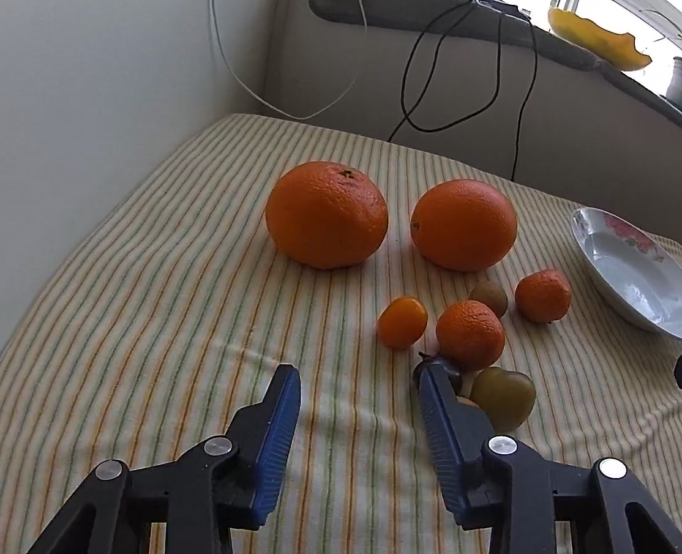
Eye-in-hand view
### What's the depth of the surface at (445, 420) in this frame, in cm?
8.7 centimeters

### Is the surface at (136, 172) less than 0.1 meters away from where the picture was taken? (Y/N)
N

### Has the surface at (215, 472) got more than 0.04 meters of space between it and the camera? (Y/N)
Y

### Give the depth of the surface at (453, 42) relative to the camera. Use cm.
41.6 centimeters

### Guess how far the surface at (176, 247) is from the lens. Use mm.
217 millimeters

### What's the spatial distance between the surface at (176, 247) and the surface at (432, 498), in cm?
19.6 centimeters

